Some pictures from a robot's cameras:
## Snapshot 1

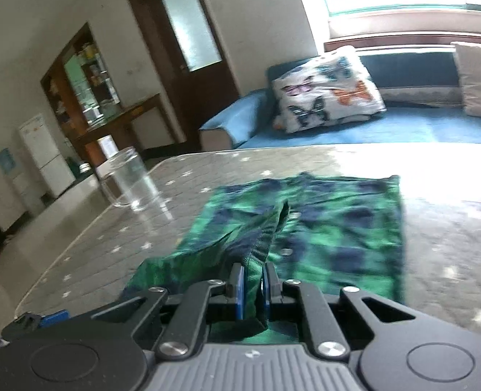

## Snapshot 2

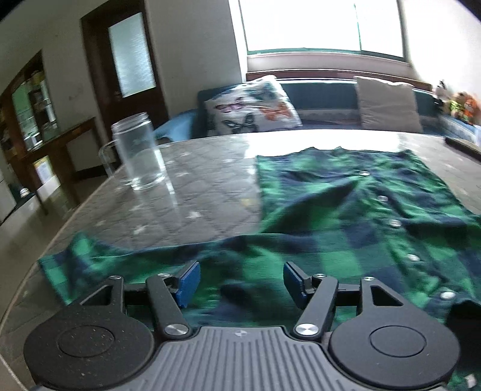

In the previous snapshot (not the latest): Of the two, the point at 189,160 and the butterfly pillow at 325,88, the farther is the butterfly pillow at 325,88.
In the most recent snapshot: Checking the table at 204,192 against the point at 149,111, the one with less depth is the table at 204,192.
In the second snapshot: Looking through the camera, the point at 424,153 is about 0.40 m away.
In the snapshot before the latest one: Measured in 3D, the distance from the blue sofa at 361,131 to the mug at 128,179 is 1.19 m.
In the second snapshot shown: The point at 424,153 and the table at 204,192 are 0.52 m apart.
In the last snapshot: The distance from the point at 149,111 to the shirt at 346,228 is 2.49 m.
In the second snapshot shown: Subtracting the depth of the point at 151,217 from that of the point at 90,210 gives 0.05 m.
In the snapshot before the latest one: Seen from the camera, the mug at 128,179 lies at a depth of 0.59 m.
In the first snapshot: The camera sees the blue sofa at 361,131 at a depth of 1.30 m.
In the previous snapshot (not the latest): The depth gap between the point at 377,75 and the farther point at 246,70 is 0.62 m.
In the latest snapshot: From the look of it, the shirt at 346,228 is 0.26 m from the camera.
